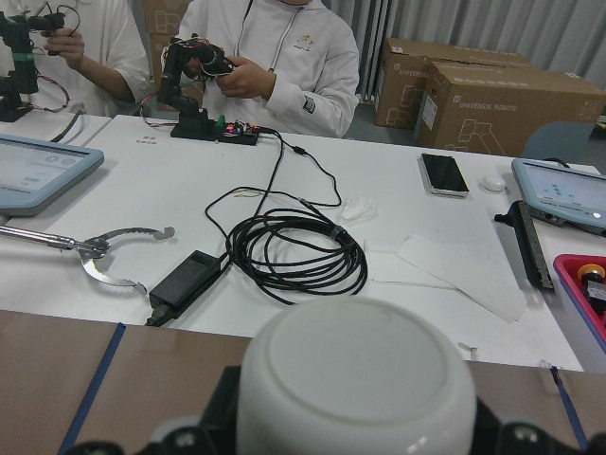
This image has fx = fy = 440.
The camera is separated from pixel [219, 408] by 12 centimetres.
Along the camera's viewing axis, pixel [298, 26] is 121 centimetres out.
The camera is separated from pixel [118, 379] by 43 centimetres.
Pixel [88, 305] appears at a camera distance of 60 centimetres.
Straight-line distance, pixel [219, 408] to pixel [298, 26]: 125 centimetres.
